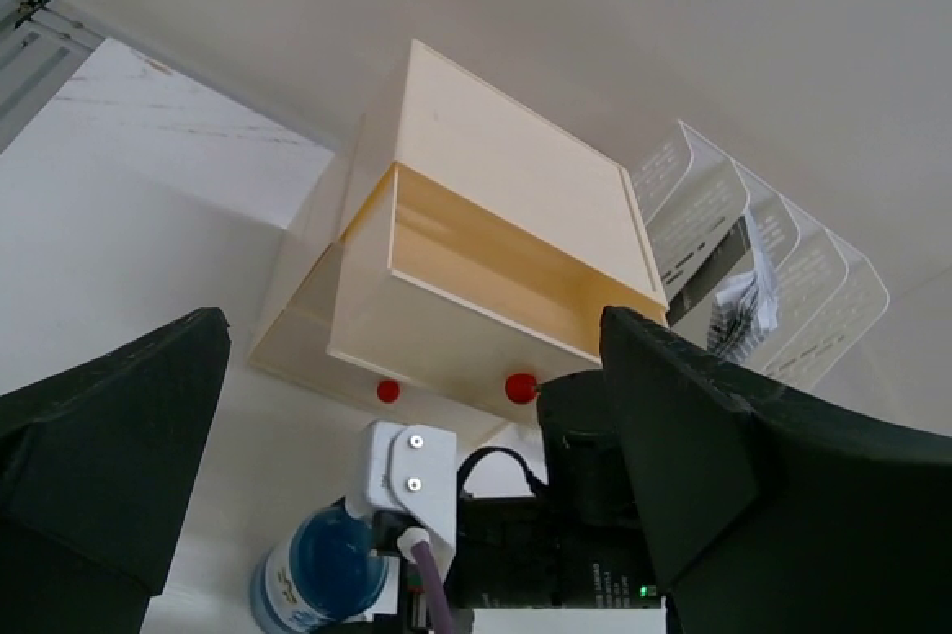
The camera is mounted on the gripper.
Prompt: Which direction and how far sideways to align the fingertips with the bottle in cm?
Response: 6.0 centimeters left

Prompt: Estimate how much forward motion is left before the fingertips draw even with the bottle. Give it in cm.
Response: 0.6 centimeters

